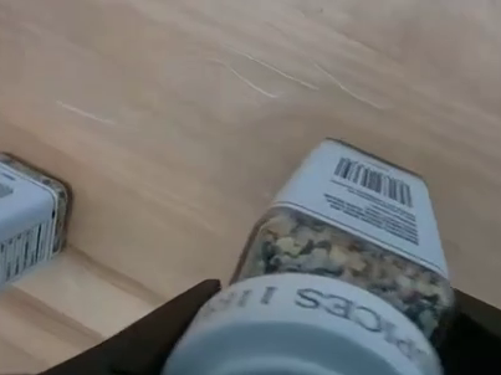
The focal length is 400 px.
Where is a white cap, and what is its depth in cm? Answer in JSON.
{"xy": [301, 366], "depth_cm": 6.2}
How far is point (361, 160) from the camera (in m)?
0.136
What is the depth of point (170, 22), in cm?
14.5
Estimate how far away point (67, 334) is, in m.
0.230
